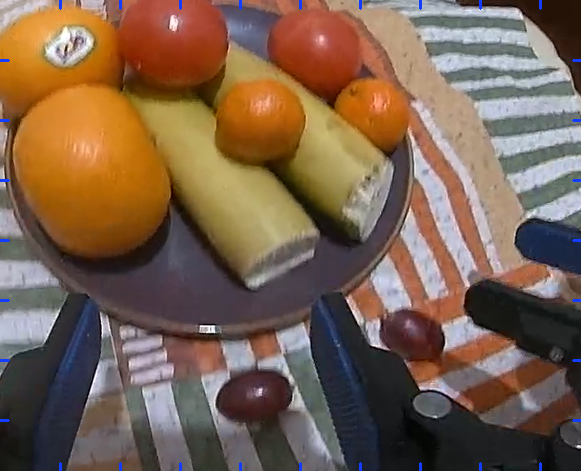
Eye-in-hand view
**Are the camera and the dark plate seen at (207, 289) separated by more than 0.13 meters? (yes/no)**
yes

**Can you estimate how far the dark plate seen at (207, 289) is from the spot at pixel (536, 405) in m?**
0.153 meters

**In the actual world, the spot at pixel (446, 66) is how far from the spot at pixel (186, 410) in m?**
0.262 meters

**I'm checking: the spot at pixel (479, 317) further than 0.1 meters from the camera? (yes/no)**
yes

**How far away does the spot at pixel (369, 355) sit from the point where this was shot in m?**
0.098 meters

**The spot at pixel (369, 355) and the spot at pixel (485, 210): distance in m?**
0.187 meters

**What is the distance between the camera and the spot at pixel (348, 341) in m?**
0.102 meters

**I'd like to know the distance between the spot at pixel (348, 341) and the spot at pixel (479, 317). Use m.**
0.084 meters

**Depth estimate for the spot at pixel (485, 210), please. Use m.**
0.259 meters

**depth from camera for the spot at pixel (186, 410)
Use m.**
0.183 meters

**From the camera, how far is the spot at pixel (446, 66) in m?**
0.315 meters

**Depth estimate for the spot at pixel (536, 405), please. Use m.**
0.198 meters

